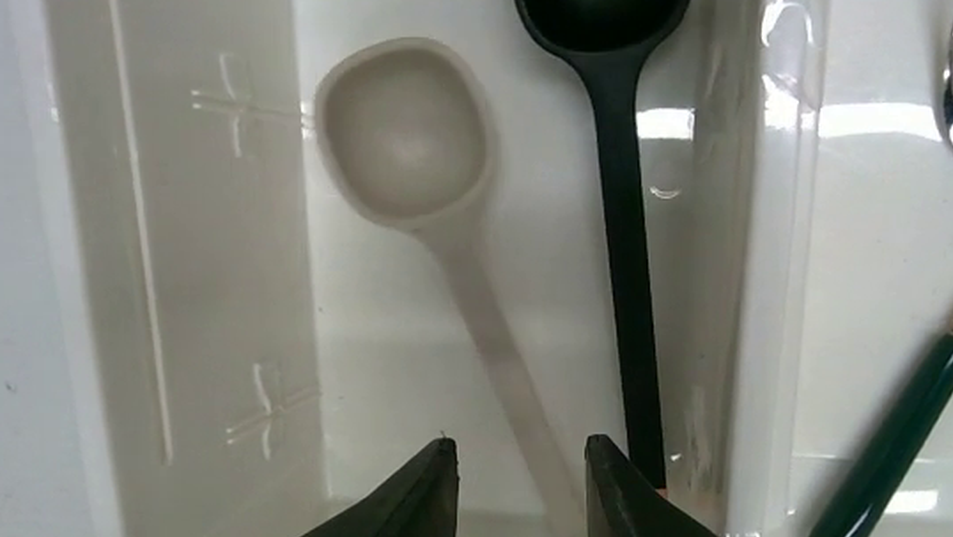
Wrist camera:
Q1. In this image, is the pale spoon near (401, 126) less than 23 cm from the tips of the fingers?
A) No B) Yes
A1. B) Yes

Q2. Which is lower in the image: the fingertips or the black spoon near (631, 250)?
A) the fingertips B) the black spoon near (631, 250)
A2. A) the fingertips

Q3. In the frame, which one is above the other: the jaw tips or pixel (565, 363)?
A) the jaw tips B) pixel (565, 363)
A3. B) pixel (565, 363)

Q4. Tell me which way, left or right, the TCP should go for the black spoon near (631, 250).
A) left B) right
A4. B) right

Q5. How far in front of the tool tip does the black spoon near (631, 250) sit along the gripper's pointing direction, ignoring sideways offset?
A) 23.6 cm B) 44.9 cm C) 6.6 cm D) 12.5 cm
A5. C) 6.6 cm

